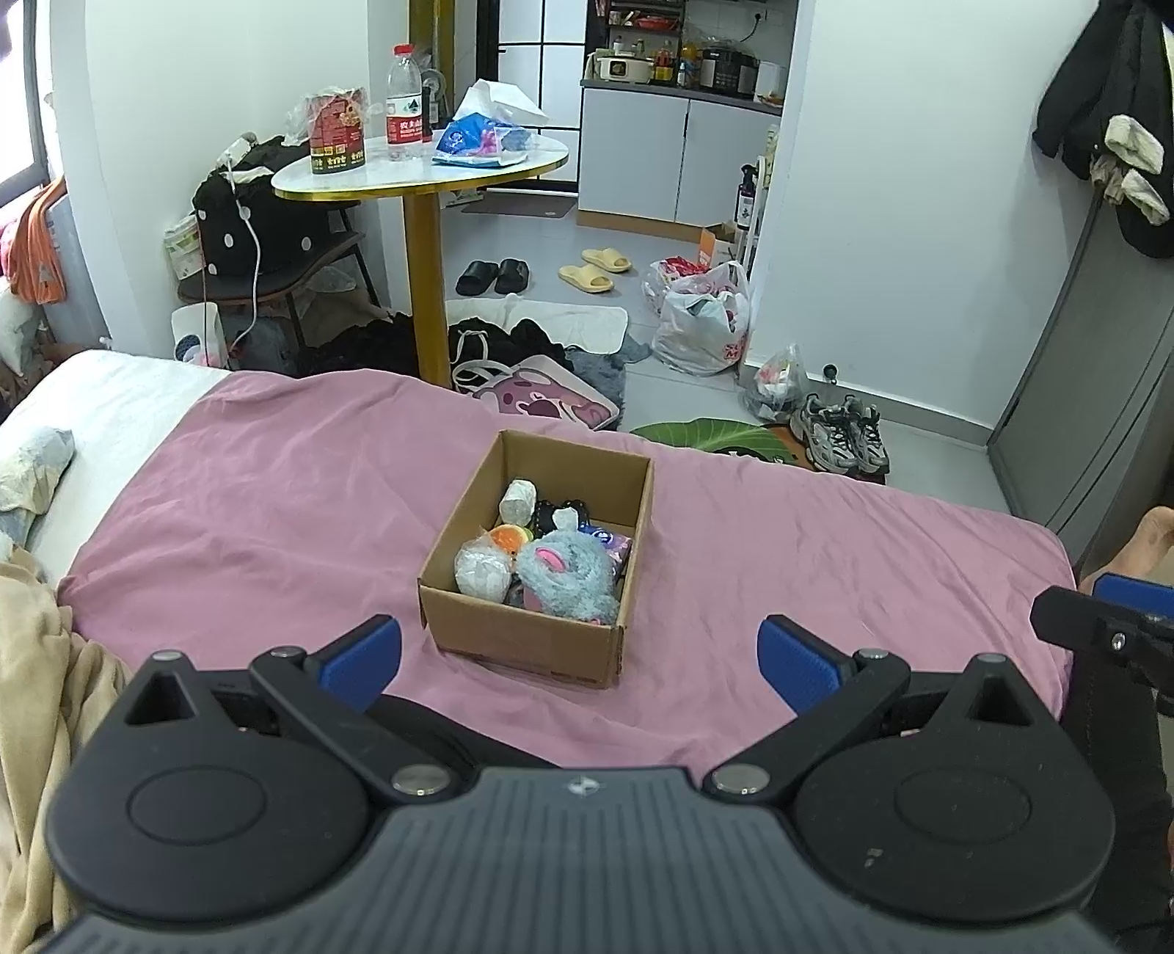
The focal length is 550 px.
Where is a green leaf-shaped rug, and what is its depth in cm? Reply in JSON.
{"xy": [711, 435], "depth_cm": 138.7}
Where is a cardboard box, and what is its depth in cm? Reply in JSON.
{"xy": [613, 481], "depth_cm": 52.8}
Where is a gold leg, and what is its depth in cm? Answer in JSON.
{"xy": [422, 210], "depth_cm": 91.6}
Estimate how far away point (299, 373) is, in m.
1.257
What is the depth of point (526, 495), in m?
0.527
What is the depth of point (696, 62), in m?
1.996
